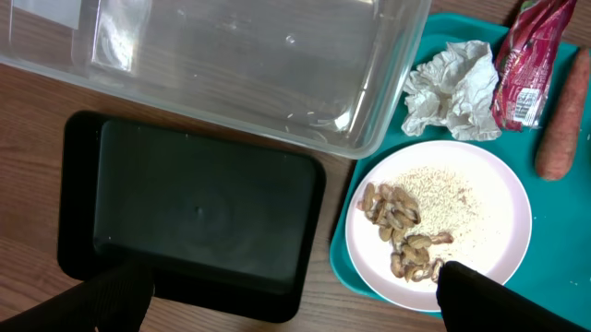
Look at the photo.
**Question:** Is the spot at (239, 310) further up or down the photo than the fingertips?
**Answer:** The spot at (239, 310) is further down in the photo.

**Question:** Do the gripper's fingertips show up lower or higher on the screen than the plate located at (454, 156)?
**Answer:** In the picture, the gripper's fingertips appear lower than the plate located at (454, 156).

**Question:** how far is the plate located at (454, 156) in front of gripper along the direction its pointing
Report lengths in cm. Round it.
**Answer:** It's 21 centimeters.

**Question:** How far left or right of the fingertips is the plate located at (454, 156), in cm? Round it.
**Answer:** My estimate is 16 centimeters to the right.

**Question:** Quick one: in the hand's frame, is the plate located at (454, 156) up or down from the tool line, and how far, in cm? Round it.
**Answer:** The gripper should go 5 centimeters down.

